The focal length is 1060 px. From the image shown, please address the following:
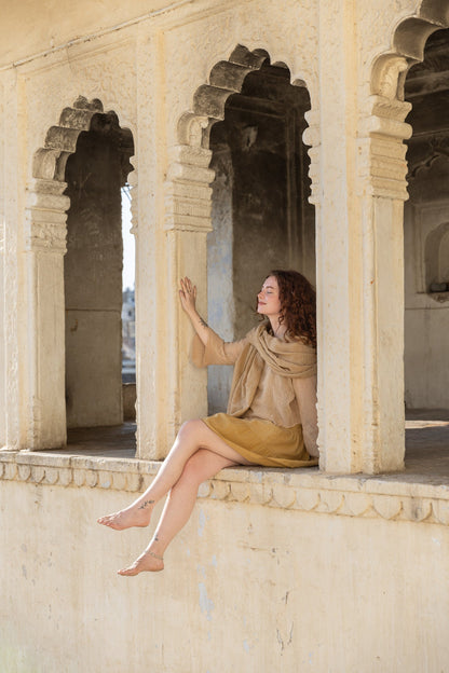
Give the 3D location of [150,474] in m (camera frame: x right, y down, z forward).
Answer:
(-0.45, 0.84, 6.50)

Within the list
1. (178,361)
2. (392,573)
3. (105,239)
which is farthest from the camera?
(105,239)

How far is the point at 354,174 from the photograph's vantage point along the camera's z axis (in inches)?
221

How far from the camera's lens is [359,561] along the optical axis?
5.36 meters

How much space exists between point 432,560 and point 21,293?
384 centimetres

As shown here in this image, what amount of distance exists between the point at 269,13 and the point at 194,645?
144 inches

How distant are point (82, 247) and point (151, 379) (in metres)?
3.61

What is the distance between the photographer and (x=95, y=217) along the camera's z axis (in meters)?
10.1

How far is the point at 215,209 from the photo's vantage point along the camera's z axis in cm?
1061

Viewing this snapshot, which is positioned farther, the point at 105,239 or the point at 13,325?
the point at 105,239

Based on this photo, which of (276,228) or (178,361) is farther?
(276,228)

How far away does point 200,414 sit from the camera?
22.0 feet

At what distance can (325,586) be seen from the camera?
5.51 meters

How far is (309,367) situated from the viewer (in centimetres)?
612

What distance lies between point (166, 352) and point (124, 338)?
26.9 metres

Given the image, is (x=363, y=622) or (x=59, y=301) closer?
(x=363, y=622)

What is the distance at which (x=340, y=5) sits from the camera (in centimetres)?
564

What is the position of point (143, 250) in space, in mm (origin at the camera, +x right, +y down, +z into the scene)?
(-517, -544, 6746)

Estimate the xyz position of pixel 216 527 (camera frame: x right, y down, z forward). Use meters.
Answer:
(-0.05, 1.10, 6.09)

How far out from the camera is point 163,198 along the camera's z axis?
663 cm

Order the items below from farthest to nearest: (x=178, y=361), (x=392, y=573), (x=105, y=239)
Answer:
(x=105, y=239)
(x=178, y=361)
(x=392, y=573)

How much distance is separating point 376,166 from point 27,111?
3077 millimetres

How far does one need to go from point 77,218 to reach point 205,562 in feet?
15.4
